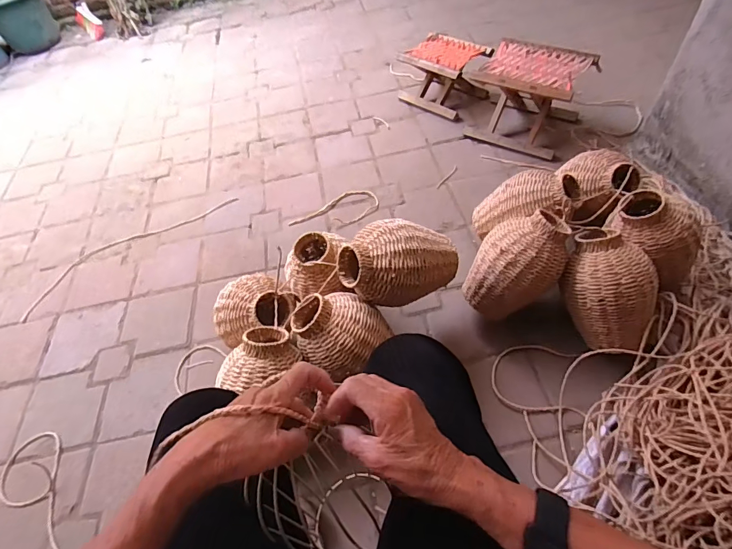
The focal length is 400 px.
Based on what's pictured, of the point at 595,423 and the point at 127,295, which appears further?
the point at 127,295

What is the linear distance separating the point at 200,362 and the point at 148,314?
23.9cm

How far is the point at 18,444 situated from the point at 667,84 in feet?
6.50

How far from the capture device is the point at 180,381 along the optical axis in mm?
993

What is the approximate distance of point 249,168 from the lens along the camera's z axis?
1516mm

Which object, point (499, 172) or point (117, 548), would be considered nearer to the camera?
point (117, 548)

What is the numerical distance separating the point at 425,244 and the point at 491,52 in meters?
1.09

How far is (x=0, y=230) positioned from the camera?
1.45 m

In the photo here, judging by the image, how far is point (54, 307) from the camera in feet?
3.90

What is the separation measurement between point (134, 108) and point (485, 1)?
73.83 inches

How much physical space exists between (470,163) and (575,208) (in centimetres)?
51.0

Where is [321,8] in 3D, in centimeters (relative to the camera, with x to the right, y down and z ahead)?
(-26.8, -161.7, 244.6)

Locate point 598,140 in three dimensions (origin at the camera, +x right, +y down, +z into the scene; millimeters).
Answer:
(816, -471, 1410)

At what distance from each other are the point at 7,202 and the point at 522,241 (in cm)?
185.4

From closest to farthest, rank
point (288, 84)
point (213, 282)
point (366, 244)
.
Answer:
point (366, 244) < point (213, 282) < point (288, 84)

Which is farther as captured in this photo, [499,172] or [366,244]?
[499,172]

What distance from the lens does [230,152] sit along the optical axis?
159.2 centimetres

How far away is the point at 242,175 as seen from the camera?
1.49 metres

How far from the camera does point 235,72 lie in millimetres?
2000

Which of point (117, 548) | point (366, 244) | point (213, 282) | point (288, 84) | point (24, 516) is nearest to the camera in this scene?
point (117, 548)

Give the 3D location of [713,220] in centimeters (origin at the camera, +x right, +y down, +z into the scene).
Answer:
(97.2, -15.2, 112.7)

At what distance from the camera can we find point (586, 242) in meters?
0.85

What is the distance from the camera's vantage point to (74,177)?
159.2 centimetres
